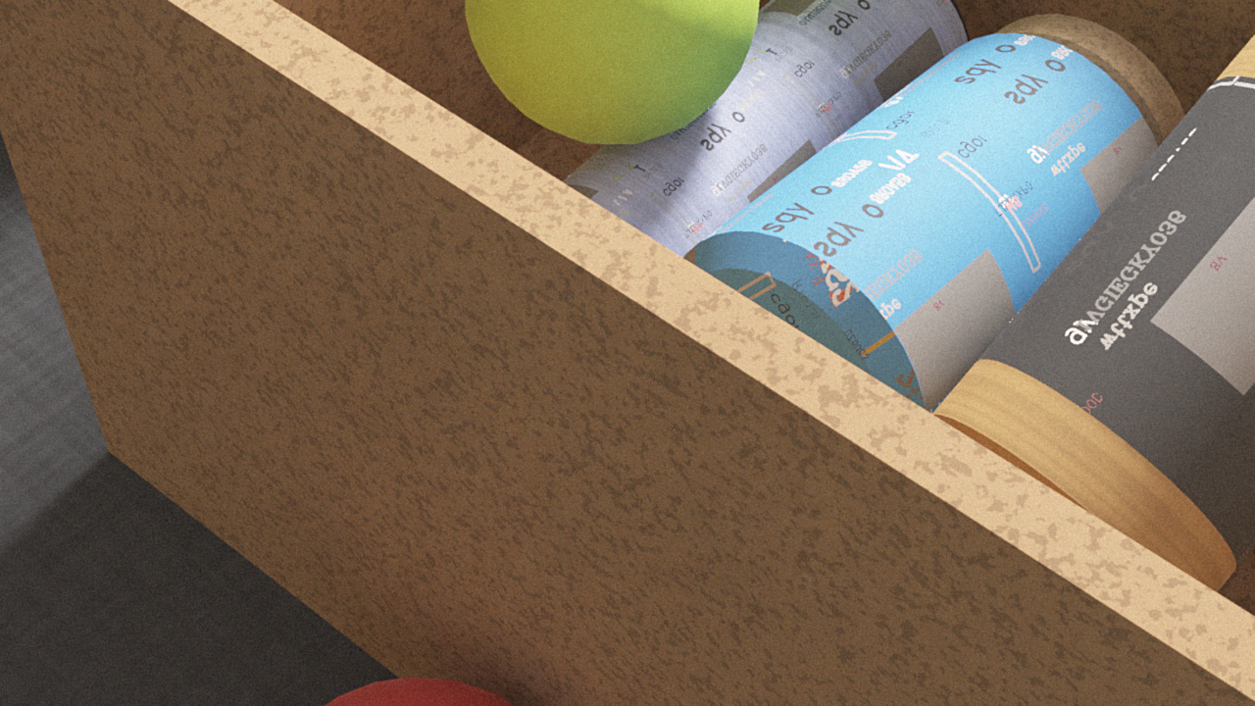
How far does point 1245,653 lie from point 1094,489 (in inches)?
3.73

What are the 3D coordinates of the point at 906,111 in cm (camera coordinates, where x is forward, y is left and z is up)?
(52.6, -6.5, 5.6)

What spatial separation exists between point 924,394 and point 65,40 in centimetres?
19.7

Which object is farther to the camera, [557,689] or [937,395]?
[557,689]

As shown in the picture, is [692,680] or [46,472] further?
[46,472]

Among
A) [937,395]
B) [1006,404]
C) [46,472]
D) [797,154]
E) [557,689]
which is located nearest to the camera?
[1006,404]

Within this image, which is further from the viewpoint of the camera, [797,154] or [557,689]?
[797,154]

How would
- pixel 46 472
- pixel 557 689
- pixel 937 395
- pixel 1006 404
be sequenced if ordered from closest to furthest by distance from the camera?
1. pixel 1006 404
2. pixel 937 395
3. pixel 557 689
4. pixel 46 472

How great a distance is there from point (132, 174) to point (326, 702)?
0.527 ft

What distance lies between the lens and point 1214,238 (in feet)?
1.453

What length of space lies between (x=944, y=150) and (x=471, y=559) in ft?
0.461

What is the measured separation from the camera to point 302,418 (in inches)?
20.63

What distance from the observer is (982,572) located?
1.196 ft

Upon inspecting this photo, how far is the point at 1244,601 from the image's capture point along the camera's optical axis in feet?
1.967

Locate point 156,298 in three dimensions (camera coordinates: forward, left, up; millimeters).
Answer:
(539, 112, 13)

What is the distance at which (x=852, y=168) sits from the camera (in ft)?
1.659

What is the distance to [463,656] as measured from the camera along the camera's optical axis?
1.807ft

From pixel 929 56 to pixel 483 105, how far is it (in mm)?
144

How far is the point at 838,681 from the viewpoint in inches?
16.67

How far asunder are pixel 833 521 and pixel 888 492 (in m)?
0.020

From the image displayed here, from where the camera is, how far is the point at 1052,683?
372 millimetres

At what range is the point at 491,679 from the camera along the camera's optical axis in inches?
21.55

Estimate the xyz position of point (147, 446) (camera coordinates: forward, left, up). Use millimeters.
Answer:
(615, 130, -25)
